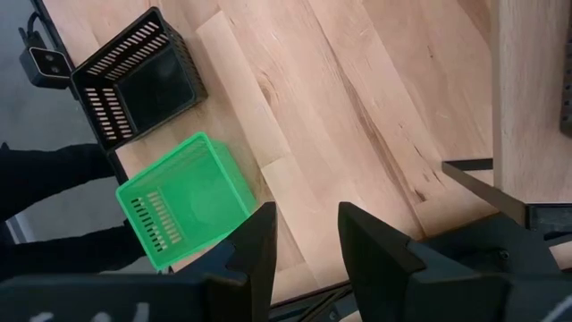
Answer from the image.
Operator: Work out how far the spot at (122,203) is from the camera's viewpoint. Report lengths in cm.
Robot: It's roughly 35.3 centimetres from the lens.
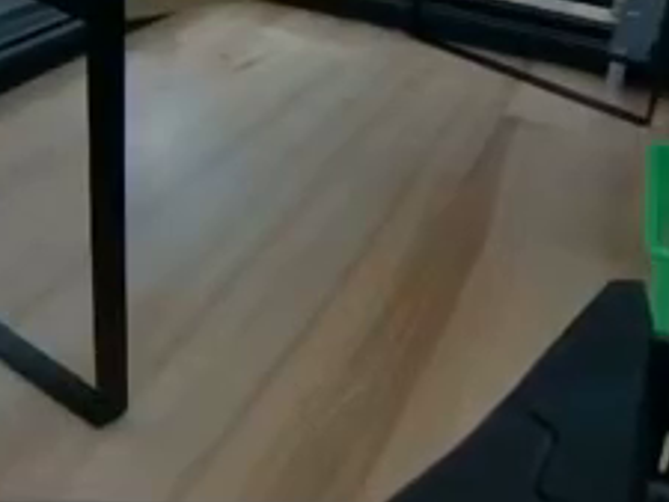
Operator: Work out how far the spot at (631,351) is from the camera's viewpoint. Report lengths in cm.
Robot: It's roughly 8.2 centimetres from the lens.
